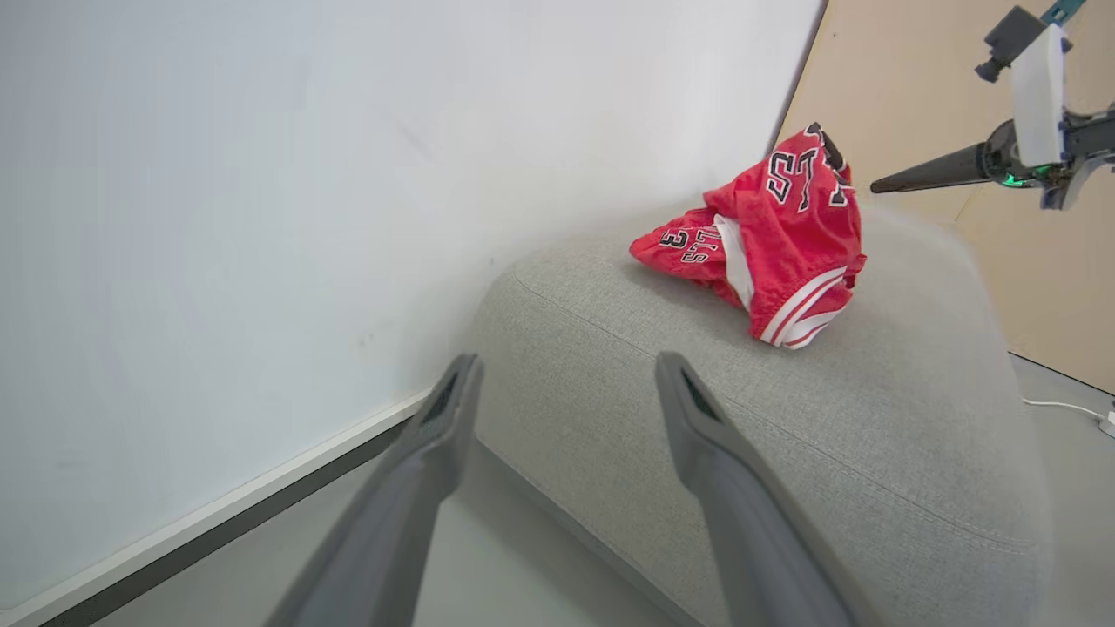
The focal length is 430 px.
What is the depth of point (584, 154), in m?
0.709
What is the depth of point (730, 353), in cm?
37.7
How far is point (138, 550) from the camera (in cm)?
40.9
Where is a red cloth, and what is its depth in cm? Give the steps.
Location: (764, 246)
Endpoints: (724, 186), (820, 329)
Size in the image = sqrt((820 - 724)**2 + (329 - 186)**2) = 172 px
Physical size ~ 15.5 cm
Distance = focal length * physical size / size in the image = 430 * 15.5 / 172 = 38.8 cm
